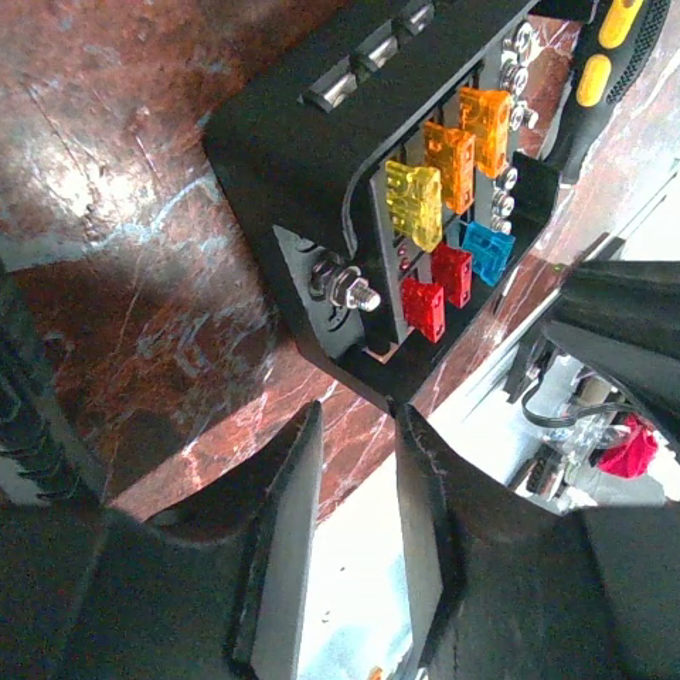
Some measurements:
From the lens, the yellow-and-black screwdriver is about 20.1cm away.
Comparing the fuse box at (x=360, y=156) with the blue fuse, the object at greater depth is the blue fuse.
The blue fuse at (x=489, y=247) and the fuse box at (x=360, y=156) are 7.1cm apart.
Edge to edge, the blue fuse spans 1.2cm.
